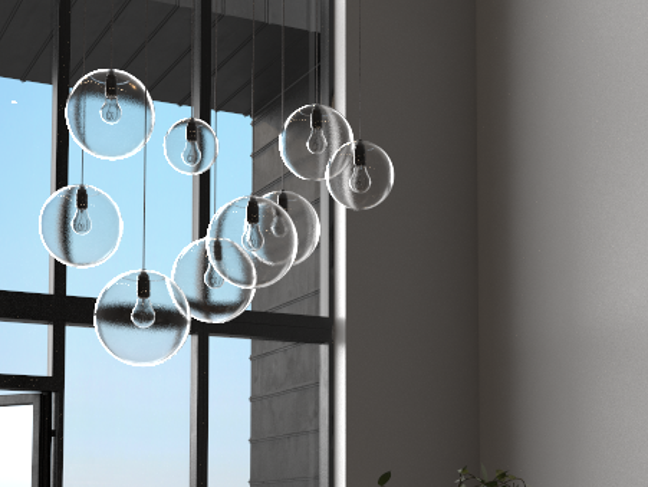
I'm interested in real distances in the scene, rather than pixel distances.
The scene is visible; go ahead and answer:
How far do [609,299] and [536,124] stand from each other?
53.5 inches

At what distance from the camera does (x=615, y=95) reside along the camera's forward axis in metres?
7.09

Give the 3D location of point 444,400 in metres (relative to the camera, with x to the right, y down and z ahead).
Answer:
(0.76, 0.99, 7.89)

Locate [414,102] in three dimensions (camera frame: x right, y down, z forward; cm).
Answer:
(58, -88, 823)

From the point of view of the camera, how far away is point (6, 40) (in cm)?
743

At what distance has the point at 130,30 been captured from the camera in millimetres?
7778

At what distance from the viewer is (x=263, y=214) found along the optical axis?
323cm

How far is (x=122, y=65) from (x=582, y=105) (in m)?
2.71

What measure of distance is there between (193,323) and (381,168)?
4.18 metres

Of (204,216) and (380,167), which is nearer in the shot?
(380,167)

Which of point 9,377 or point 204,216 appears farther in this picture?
point 204,216

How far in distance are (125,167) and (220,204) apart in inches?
24.2

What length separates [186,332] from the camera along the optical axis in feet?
10.2

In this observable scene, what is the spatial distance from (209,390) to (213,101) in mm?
1779

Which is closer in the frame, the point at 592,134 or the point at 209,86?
the point at 592,134

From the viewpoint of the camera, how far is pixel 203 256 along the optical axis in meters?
3.47

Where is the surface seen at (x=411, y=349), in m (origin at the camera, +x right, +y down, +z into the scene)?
(0.55, 0.67, 7.86)

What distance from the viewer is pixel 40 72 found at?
7.48 meters

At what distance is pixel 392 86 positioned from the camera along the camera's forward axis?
8.18 m

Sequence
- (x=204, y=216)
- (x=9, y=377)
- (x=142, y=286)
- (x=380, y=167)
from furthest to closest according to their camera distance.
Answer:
(x=204, y=216) > (x=9, y=377) > (x=380, y=167) > (x=142, y=286)

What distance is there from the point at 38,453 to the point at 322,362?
6.13 ft

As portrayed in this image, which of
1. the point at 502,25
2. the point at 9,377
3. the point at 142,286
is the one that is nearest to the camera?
the point at 142,286

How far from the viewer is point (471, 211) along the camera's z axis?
825 centimetres
